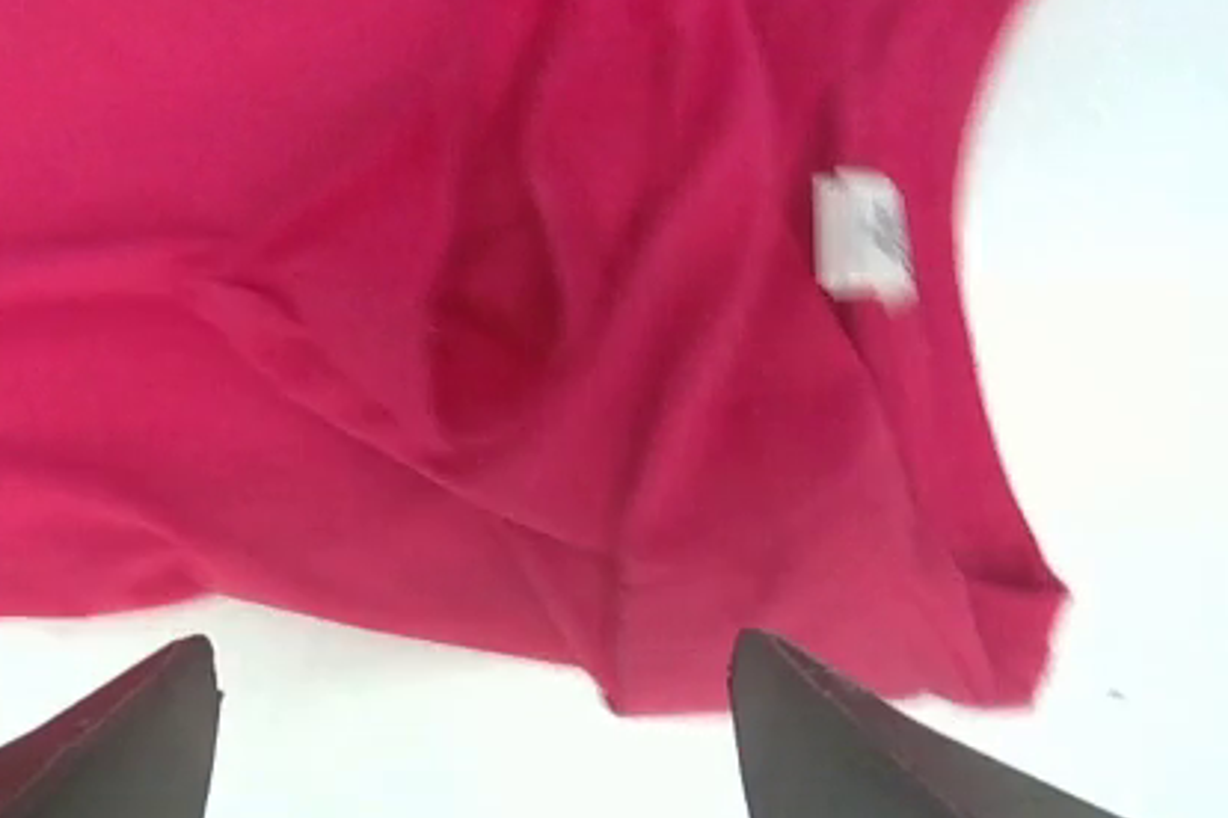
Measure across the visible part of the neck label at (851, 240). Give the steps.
True span ~ 2.2 cm
Opposite edges: (814, 240), (909, 240)
Apparent span = 909 - 814 = 95 px
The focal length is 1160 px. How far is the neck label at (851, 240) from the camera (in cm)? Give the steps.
Distance from the camera = focal length * true span / apparent span = 1160 * 2.2 / 95 = 26.9 cm
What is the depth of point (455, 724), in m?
0.340
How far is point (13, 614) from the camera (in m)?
0.343
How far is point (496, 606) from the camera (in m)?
0.307
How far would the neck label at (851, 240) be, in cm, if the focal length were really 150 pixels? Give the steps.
Distance from the camera = focal length * true span / apparent span = 150 * 2.2 / 95 = 3.5 cm
